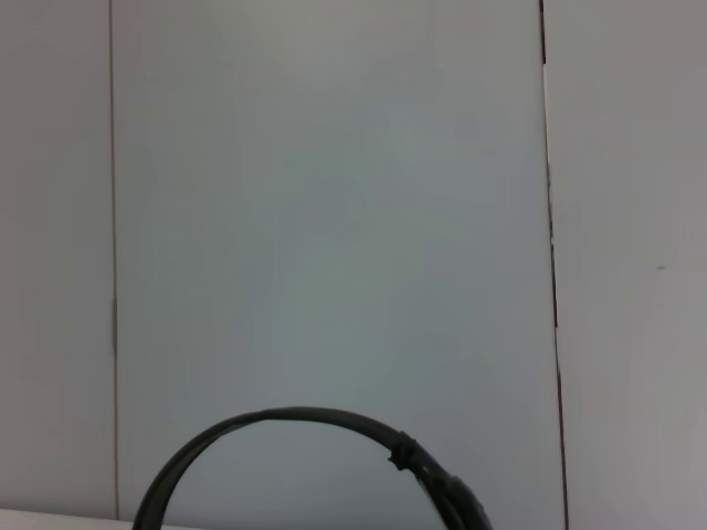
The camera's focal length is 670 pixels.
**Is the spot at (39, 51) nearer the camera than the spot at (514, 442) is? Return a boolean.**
False

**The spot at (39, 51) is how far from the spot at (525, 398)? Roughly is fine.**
Straight line: 57 centimeters.

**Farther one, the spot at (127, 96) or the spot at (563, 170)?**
The spot at (127, 96) is more distant.

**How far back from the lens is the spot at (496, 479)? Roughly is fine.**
Its depth is about 53 centimeters.

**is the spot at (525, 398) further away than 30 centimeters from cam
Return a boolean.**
True

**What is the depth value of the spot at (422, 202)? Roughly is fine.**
56 centimeters, roughly.

